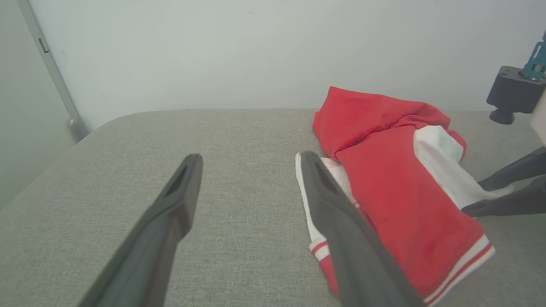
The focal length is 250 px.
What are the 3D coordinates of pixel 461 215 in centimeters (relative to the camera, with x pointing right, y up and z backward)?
(14.7, -4.9, -19.9)

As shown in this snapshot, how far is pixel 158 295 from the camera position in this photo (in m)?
0.063

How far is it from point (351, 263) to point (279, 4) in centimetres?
58.5

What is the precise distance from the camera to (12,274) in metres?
0.211

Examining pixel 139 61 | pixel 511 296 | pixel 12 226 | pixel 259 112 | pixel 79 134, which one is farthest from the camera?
pixel 79 134

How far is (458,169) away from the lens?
26.5 cm

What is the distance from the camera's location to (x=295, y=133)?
38.7 cm

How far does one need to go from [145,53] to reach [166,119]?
0.889ft

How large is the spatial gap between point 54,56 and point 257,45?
539 mm

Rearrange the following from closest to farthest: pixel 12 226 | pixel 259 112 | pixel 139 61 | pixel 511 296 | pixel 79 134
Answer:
1. pixel 511 296
2. pixel 12 226
3. pixel 259 112
4. pixel 139 61
5. pixel 79 134

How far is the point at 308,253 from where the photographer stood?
0.224 m

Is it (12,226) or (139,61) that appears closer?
(12,226)

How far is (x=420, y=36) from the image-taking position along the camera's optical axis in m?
0.560

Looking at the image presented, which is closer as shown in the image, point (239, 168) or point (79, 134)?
point (239, 168)

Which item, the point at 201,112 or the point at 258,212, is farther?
the point at 201,112

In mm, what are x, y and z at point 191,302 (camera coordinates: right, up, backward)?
(-64, -116, -195)

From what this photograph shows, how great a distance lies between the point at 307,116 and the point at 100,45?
552 millimetres

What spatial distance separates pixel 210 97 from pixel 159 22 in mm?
212

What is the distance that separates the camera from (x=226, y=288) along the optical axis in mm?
202

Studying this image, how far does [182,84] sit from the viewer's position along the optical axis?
645mm

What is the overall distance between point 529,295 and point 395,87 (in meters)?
0.525

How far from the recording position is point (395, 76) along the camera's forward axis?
613mm

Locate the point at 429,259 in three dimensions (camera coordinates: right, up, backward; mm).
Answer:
(111, -76, -181)
